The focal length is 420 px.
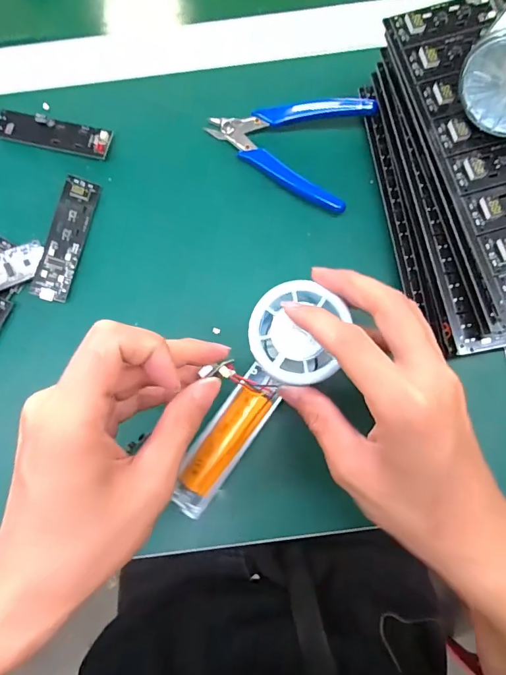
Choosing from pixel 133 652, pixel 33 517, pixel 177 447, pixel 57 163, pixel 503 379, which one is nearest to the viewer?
pixel 33 517

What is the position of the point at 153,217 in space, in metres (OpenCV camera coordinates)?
(-0.073, -0.089, 0.311)

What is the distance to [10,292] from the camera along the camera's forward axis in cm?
29.6

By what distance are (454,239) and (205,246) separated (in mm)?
166

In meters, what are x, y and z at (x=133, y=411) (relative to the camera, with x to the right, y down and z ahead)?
(-0.066, 0.041, 0.233)

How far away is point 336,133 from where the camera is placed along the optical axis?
0.31 m

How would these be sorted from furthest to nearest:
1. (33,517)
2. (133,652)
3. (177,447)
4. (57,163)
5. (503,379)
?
(133,652) > (57,163) > (503,379) > (177,447) > (33,517)

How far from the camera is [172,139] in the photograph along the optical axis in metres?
0.32

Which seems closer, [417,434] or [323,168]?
[417,434]

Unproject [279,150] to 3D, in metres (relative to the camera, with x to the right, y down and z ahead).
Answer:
(0.019, -0.138, 0.310)

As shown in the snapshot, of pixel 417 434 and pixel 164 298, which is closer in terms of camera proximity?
pixel 417 434

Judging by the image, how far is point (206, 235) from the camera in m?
0.31

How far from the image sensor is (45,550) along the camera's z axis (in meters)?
0.16

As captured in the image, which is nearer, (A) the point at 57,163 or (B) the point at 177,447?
(B) the point at 177,447

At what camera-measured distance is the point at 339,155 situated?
309 millimetres

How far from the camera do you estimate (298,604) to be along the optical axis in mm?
366

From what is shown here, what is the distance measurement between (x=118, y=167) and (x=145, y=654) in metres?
0.40

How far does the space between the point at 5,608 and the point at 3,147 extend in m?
0.31

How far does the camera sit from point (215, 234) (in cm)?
31.1

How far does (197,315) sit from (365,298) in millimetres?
129

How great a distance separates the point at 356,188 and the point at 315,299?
0.397ft

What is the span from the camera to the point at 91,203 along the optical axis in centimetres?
30.7

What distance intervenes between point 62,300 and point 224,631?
31.5cm
